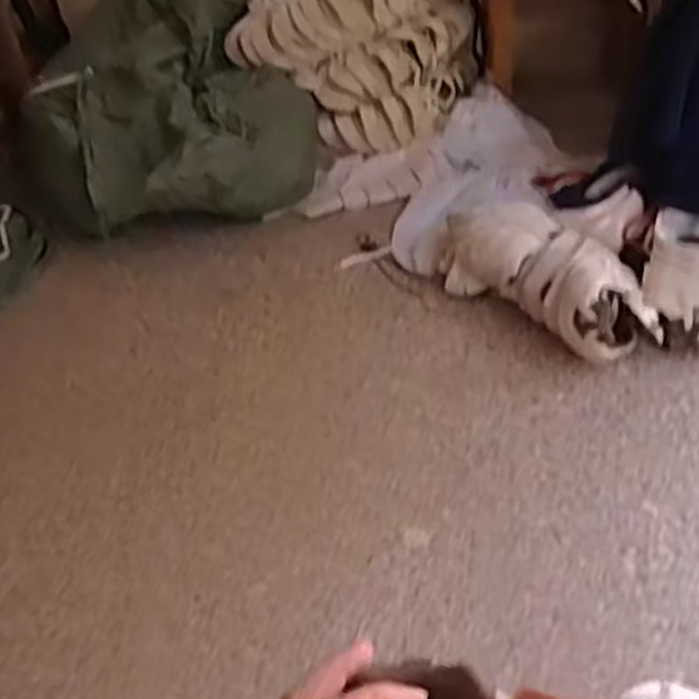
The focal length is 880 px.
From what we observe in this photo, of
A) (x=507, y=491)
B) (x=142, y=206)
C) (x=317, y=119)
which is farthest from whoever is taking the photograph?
(x=317, y=119)

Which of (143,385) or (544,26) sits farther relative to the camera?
(544,26)

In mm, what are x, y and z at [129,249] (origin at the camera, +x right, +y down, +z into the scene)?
(-394, -178, 1556)

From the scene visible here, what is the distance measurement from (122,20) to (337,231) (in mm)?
657

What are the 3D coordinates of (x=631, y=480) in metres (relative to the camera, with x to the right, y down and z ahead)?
(0.347, 0.160, 1.101)

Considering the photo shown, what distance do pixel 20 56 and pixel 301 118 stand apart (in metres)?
0.688

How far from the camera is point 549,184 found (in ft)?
5.387

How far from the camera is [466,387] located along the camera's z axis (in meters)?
1.256

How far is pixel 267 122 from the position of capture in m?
1.680

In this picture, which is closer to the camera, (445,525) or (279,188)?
(445,525)

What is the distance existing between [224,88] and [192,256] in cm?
37.1

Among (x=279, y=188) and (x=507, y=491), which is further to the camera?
(x=279, y=188)

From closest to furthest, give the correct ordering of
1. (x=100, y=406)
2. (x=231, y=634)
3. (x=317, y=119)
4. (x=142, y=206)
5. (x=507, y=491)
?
(x=231, y=634) < (x=507, y=491) < (x=100, y=406) < (x=142, y=206) < (x=317, y=119)

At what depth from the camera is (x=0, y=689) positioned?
957mm

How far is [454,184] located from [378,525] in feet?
2.670

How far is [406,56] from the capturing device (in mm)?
1806

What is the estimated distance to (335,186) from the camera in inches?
68.02

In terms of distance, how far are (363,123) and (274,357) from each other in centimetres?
64.1

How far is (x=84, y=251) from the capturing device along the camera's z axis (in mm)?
1599

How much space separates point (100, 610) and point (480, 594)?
436mm

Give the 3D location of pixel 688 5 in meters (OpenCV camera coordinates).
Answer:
(0.517, -0.525, 1.338)

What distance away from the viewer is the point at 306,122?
170.8cm

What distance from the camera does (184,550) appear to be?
109.4cm
